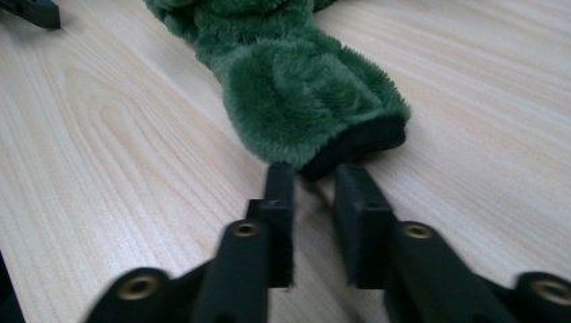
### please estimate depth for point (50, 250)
It's roughly 5.0 inches from the lens.

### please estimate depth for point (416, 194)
It's roughly 4.5 inches from the lens.

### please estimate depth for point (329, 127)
It's roughly 3.6 inches from the lens.

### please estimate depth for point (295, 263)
It's roughly 4.2 inches from the lens.

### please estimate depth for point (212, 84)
It's roughly 6.3 inches from the lens.

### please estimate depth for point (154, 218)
It's roughly 5.0 inches from the lens.

